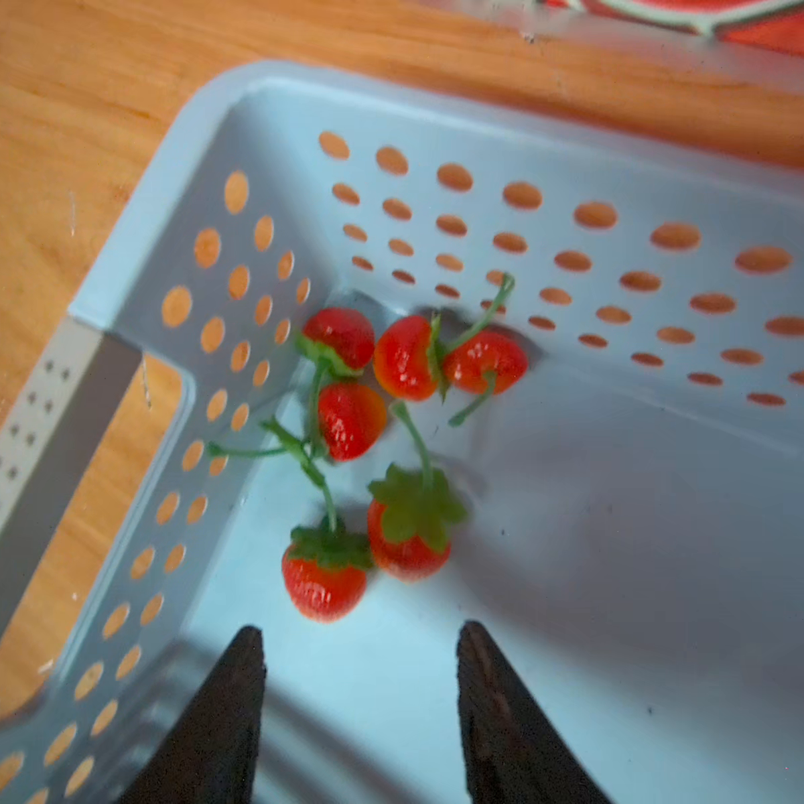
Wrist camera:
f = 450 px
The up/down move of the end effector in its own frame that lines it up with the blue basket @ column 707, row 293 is 0.061 m up.
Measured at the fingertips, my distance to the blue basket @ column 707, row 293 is 0.105 m.
